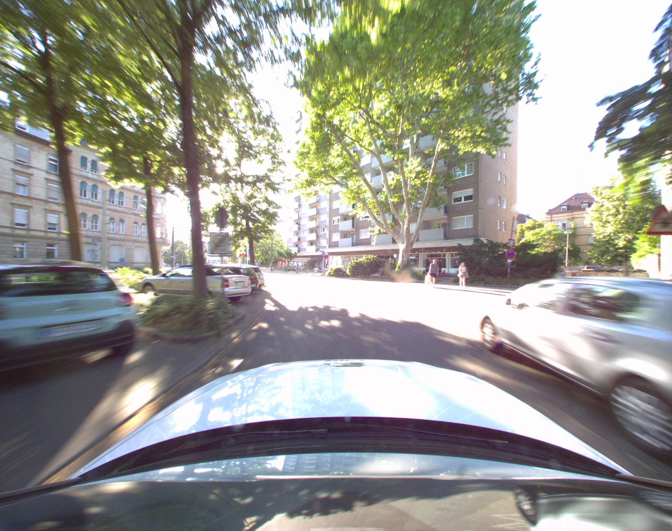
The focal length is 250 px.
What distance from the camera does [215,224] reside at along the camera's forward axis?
18839 millimetres

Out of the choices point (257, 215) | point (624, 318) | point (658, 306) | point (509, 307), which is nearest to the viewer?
point (658, 306)

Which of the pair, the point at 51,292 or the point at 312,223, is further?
the point at 312,223

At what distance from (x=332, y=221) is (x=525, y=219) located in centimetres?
6351

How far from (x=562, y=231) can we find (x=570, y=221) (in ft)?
27.8

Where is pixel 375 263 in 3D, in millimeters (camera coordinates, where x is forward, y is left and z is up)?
(26191, -3565, 21)

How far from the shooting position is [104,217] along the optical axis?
36546 mm

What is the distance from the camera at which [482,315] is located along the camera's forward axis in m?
4.99

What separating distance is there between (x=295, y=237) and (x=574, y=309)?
201 feet

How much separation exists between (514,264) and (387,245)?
50.5 ft

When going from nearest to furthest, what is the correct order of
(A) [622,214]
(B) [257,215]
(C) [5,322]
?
(C) [5,322] → (B) [257,215] → (A) [622,214]

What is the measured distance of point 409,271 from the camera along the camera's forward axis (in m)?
22.7

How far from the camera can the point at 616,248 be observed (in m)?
47.4

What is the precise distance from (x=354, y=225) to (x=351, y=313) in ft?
113

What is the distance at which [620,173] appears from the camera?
5.13 m

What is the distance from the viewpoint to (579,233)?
59146 millimetres

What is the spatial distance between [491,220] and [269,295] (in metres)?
25.5

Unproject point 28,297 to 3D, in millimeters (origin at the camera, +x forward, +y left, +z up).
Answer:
(2982, 3698, -394)

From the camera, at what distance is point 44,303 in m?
3.05

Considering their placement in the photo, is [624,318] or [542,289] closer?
[624,318]

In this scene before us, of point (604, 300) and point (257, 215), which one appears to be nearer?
point (604, 300)

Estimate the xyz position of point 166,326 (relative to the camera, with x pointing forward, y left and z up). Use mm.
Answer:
(5266, 3655, -1291)

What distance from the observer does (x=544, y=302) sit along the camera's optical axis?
349 centimetres
